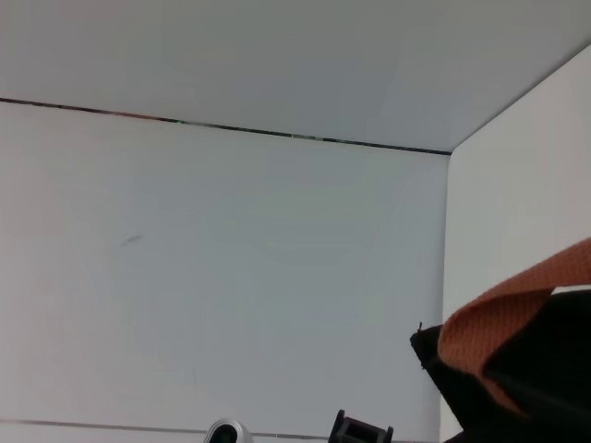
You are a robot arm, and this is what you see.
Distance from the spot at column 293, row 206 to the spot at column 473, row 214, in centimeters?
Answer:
23.3
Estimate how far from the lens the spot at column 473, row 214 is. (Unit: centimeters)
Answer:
69.0
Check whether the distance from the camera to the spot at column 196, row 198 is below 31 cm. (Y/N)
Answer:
N
